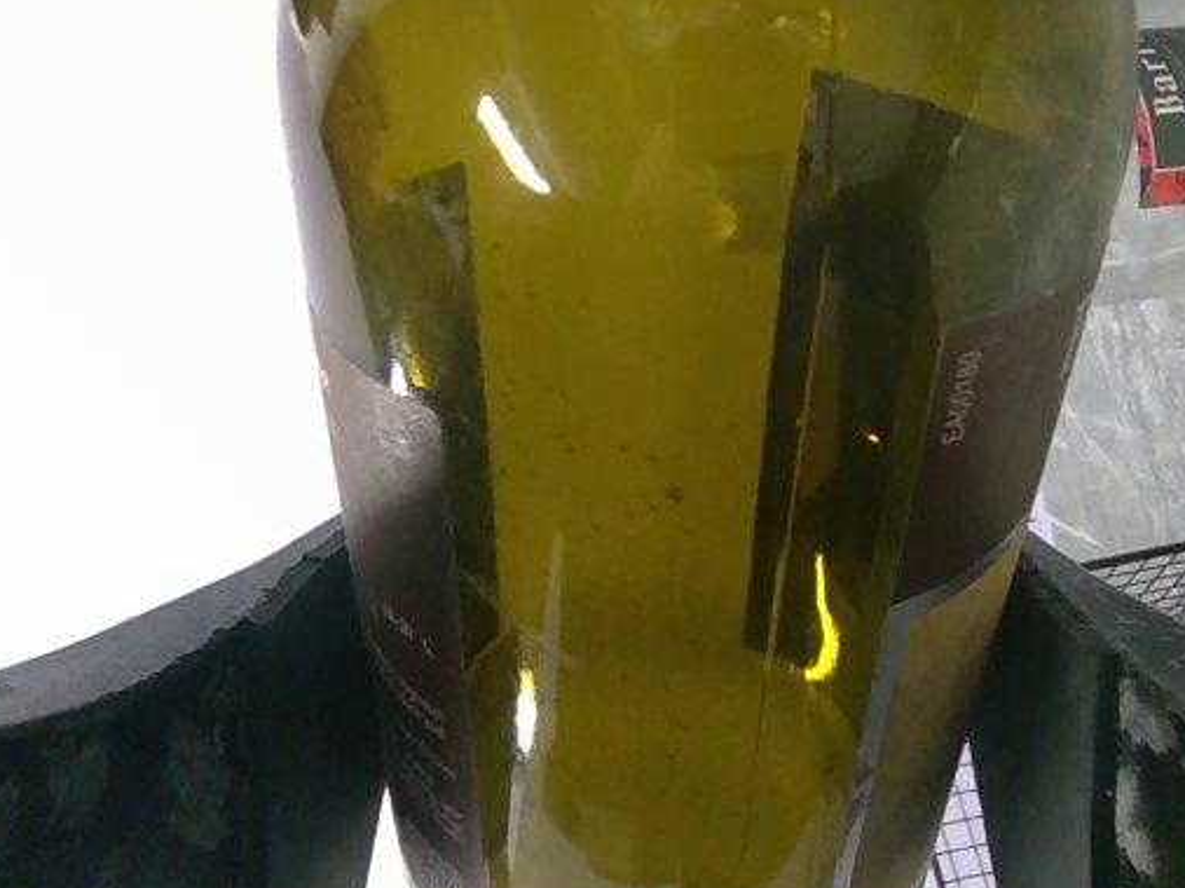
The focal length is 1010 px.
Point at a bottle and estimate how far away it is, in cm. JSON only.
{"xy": [708, 71], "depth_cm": 6.6}
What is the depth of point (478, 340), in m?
0.073
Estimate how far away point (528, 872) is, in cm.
9.6
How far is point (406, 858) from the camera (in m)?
0.114
